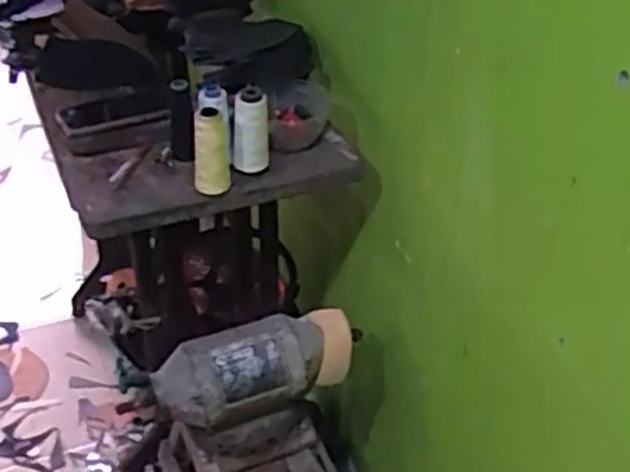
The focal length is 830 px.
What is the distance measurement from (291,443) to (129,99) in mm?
572

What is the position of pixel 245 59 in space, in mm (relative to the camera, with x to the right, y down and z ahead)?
(-106, -267, 1252)

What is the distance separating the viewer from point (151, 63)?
1325 mm

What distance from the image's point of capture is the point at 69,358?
5.968 ft

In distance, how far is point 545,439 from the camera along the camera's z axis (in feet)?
3.06

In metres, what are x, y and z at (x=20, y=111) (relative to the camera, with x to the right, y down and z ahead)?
(-0.952, -0.404, 2.651)

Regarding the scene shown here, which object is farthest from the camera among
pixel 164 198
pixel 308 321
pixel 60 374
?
pixel 60 374

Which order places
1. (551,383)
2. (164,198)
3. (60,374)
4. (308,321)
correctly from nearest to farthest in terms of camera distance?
(551,383)
(164,198)
(308,321)
(60,374)

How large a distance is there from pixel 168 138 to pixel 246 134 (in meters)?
0.13

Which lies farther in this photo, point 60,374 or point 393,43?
point 60,374

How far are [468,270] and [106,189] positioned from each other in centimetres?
48.0

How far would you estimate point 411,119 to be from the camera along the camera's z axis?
1126 mm

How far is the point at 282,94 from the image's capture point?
121.6 centimetres

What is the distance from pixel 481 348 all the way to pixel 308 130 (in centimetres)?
38.4

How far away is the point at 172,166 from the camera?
112.5cm

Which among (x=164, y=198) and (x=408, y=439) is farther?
(x=408, y=439)

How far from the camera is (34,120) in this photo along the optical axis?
259.8 centimetres

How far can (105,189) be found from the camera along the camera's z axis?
3.578 ft

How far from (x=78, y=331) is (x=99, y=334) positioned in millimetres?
80

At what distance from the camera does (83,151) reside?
1149 mm

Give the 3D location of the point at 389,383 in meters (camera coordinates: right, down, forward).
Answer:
(0.119, 0.236, 1.338)

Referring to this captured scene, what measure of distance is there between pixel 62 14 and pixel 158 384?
2.009 ft
